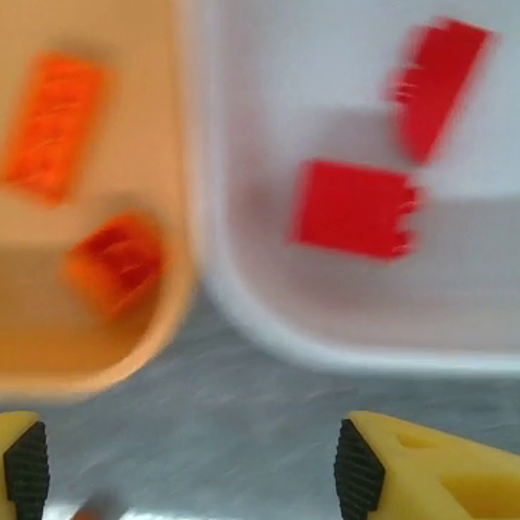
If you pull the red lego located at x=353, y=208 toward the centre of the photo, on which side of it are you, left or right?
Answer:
Left.
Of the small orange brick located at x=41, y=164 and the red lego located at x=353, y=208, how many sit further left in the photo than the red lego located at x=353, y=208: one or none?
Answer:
One.
